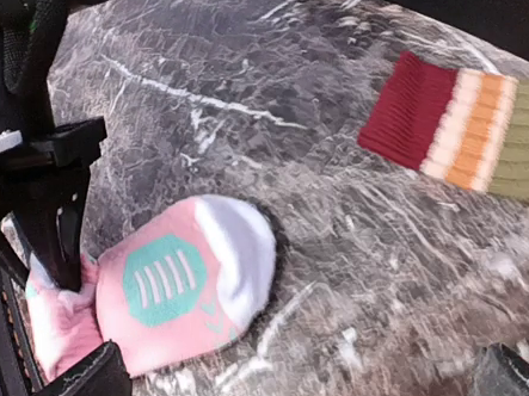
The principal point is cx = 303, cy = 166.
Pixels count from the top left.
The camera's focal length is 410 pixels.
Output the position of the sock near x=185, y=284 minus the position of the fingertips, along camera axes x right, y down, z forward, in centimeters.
[-5.8, 0.7, 9.8]
